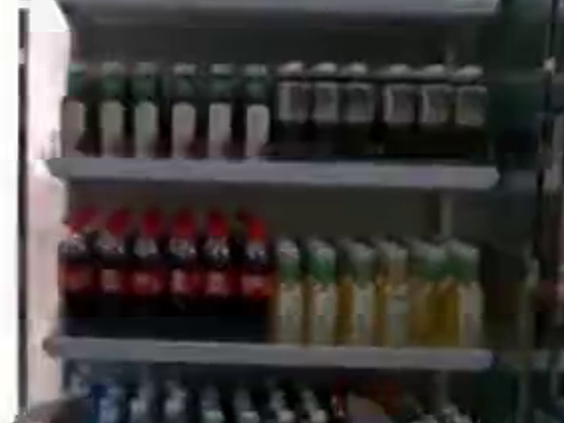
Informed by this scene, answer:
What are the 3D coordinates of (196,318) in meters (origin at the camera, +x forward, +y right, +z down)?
(1.321, -0.176, 0.217)

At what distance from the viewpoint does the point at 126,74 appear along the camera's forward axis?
1314 millimetres

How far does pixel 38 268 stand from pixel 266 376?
1.951ft

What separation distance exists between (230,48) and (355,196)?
1.537ft

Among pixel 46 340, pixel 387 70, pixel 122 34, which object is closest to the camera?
pixel 46 340

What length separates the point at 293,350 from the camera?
129.4 centimetres

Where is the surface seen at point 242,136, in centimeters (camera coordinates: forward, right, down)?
(134.2, -8.5, -14.9)

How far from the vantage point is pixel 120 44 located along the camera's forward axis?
62.59 inches

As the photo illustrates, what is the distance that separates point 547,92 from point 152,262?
30.80 inches

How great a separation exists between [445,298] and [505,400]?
22.5 cm

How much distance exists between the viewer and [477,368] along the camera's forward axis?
1.358 m

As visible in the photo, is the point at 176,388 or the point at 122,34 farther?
the point at 122,34

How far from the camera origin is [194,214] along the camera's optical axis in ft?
4.894

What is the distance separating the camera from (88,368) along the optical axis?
4.874 ft

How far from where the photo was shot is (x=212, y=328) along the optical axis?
131.4cm

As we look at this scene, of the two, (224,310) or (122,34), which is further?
(122,34)

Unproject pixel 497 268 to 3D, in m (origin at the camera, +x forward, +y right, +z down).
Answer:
(1.373, 0.417, 0.115)

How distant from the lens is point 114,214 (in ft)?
4.594

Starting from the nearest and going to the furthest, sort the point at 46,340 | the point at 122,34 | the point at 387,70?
the point at 46,340
the point at 387,70
the point at 122,34

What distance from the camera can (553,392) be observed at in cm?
126.5

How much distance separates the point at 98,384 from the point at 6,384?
0.592 meters

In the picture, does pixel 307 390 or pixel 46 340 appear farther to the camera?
pixel 307 390

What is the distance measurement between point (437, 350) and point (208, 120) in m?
0.641
